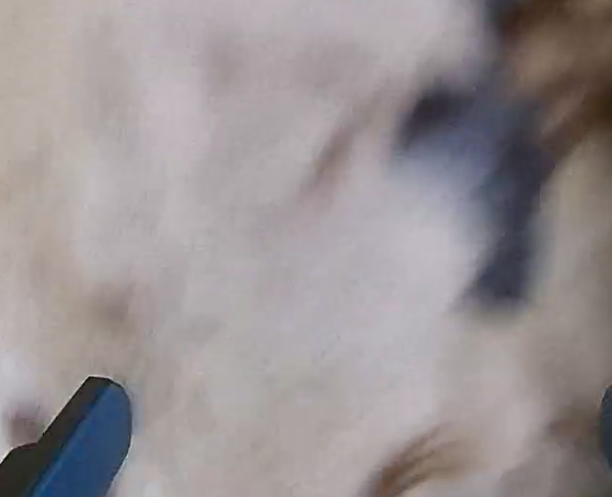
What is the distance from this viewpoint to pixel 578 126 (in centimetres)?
14.8

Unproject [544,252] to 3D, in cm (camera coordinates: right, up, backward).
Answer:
(6.3, -0.2, -14.5)

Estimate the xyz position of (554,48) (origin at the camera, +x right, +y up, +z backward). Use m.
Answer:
(0.069, 0.056, -0.145)

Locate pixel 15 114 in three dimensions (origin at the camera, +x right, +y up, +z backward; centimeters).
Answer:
(-7.2, 3.2, -12.8)

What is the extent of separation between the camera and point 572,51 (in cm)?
14.6

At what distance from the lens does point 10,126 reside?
0.128 m

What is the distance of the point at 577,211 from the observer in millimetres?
147

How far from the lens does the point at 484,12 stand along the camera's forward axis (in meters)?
0.141

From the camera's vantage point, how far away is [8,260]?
5.15 inches

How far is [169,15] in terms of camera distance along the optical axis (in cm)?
13.0

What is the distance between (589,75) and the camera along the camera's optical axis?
5.81 inches

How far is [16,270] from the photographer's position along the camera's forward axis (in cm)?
13.1
